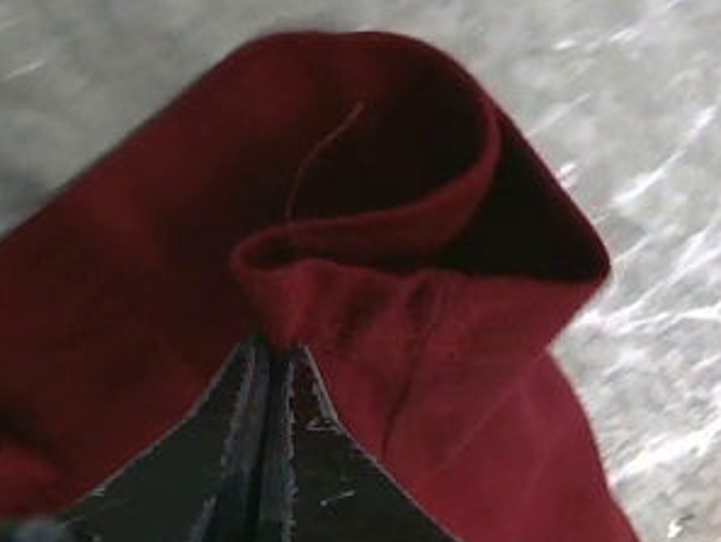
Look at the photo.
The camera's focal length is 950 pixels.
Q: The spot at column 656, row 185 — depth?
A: Approx. 261 mm.
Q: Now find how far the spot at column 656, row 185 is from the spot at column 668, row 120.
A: Approx. 19 mm.
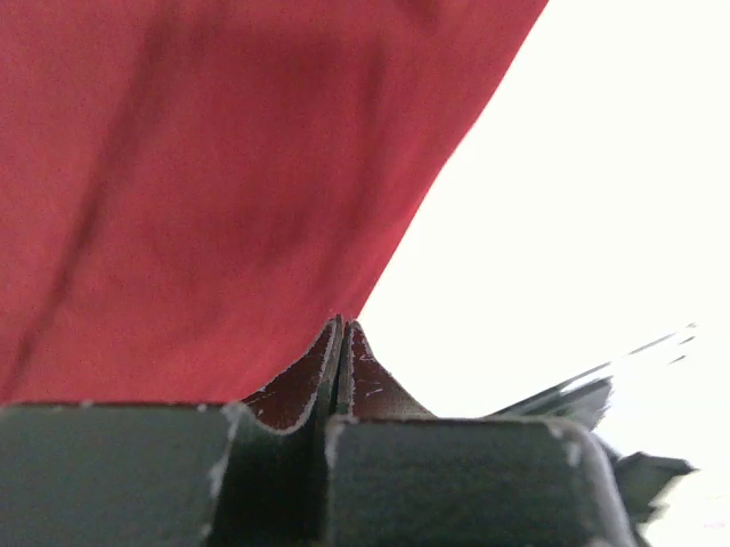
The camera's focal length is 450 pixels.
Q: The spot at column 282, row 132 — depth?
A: Approx. 180 mm.
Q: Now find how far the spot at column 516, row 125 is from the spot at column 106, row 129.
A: Approx. 199 mm.
